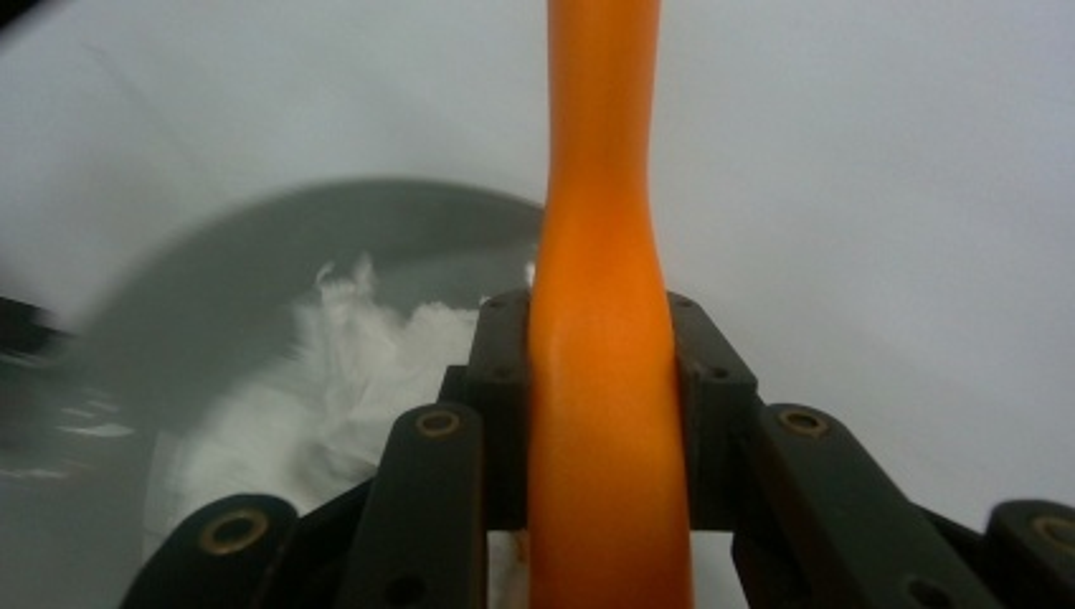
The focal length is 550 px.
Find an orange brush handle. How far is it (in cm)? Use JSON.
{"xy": [609, 526], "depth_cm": 7.1}
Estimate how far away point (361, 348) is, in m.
0.18
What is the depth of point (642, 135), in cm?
10.0
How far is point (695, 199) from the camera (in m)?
0.17
